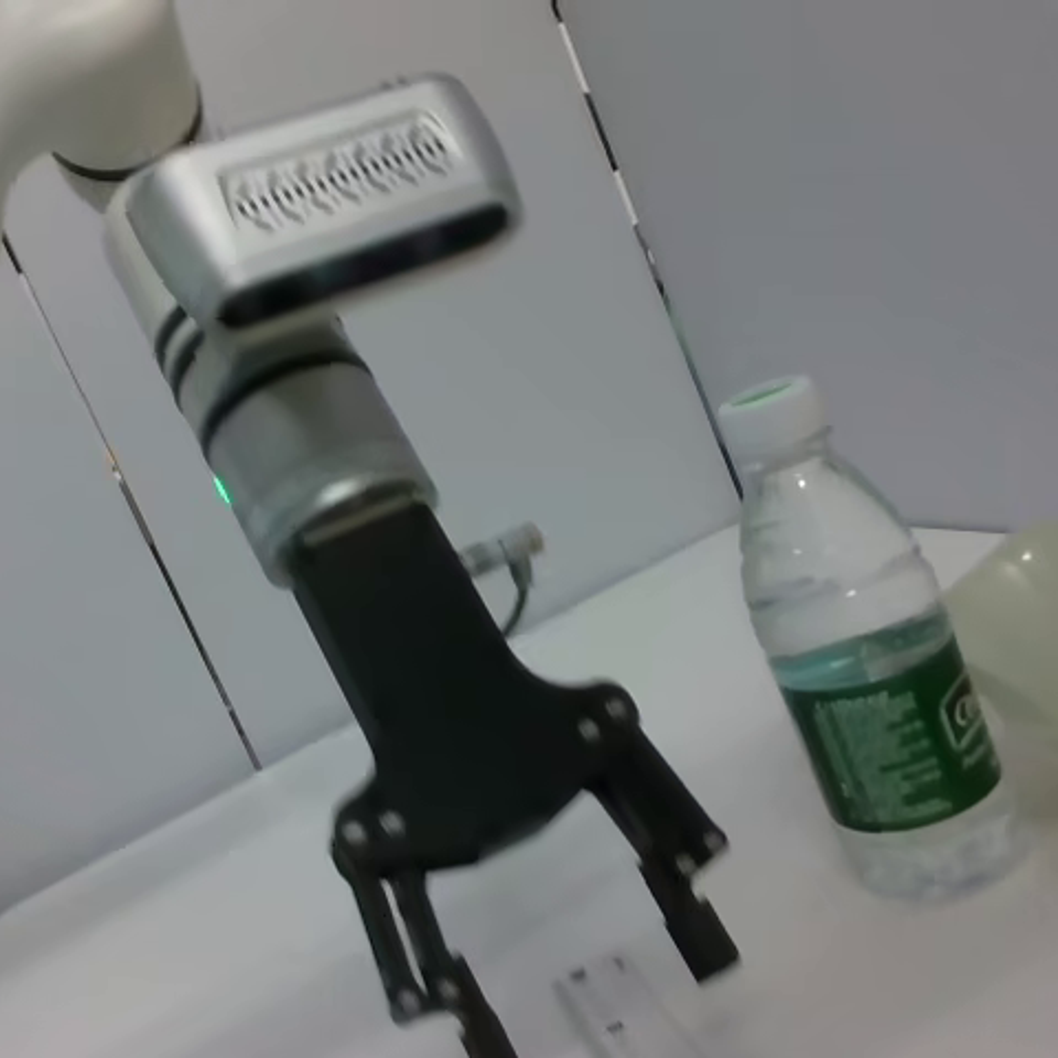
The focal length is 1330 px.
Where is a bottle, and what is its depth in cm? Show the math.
Pixel: (862, 660)
Endpoints: (763, 386), (953, 894)
Apparent size = √((953 - 763)² + (894 - 386)²) = 542 px
Real size ≈ 18.0 cm
Distance from the camera = focal length · real size / apparent size = 1330 · 18.0 / 542 = 44.2 cm
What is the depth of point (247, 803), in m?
0.835
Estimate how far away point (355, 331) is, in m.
0.898
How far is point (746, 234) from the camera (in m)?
0.842
